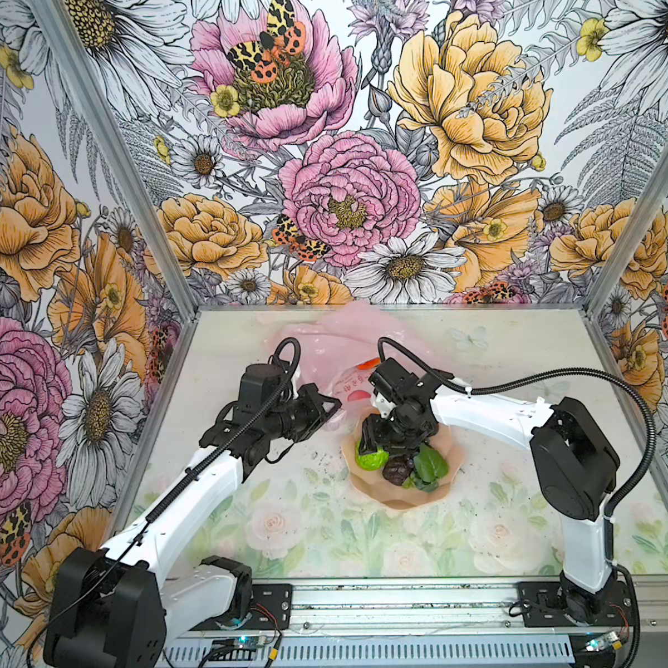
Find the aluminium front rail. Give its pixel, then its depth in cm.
(406, 610), 76.2 cm
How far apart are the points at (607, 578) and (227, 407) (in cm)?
63.6
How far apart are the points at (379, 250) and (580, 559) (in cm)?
82.6
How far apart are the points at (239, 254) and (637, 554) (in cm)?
114.6
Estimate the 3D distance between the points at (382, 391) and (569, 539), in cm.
36.6
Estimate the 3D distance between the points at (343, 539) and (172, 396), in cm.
55.6
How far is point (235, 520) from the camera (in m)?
0.861
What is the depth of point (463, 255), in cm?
115.3
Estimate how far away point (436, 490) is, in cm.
86.0
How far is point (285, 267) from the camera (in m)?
1.187
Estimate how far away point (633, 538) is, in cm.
83.2
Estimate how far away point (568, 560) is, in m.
0.640
